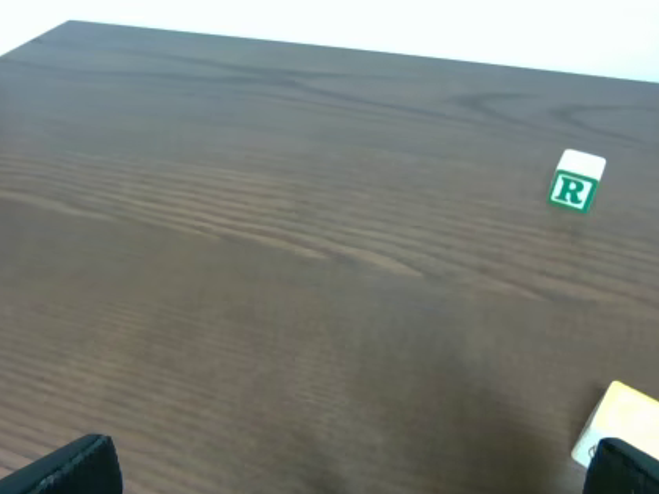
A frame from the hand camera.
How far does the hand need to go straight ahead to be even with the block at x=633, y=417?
101 millimeters.
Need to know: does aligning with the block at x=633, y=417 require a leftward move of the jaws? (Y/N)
N.
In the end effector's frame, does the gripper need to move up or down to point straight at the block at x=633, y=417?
Down.
